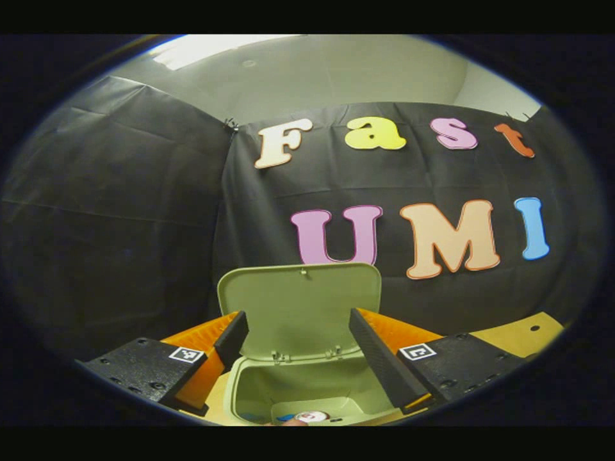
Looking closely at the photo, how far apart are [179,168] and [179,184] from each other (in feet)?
0.25

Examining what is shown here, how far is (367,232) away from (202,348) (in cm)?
61.5

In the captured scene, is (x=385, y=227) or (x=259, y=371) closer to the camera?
(x=259, y=371)

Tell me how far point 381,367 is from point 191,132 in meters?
0.99

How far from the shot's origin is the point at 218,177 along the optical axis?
835 mm

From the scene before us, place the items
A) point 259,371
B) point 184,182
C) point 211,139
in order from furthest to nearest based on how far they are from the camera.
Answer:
point 211,139 > point 184,182 > point 259,371

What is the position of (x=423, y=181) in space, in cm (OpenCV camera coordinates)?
(40.1, -19.2, 59.7)

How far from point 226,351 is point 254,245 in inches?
29.05

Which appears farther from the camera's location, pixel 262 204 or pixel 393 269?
pixel 262 204

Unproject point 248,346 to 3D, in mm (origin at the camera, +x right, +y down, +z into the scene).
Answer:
(-77, 177, 220)

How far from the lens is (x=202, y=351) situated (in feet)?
0.25

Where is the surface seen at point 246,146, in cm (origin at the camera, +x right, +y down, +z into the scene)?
(-30.1, -48.1, 90.5)

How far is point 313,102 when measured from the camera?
915 mm

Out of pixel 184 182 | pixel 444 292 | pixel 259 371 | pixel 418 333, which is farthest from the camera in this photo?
pixel 184 182

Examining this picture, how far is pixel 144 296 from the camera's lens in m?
0.44

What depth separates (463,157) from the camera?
54.4 centimetres

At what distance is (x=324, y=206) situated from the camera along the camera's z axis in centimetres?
70.7

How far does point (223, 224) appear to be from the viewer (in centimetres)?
81.4

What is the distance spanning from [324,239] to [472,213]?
21.09 inches

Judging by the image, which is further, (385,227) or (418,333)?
(385,227)

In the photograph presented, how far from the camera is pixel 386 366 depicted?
0.225 feet

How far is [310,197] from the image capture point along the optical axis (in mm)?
734

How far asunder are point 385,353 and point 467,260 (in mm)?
652
